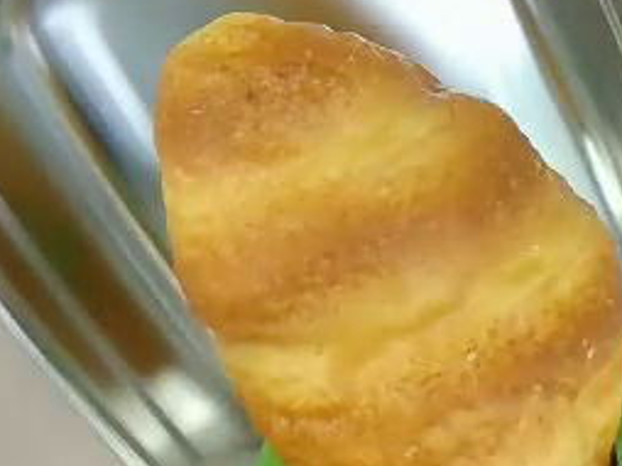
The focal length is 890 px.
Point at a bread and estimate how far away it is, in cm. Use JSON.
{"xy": [390, 317], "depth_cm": 10.1}
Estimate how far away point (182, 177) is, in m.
0.103
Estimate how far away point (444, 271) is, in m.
0.102
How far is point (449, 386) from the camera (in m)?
0.102
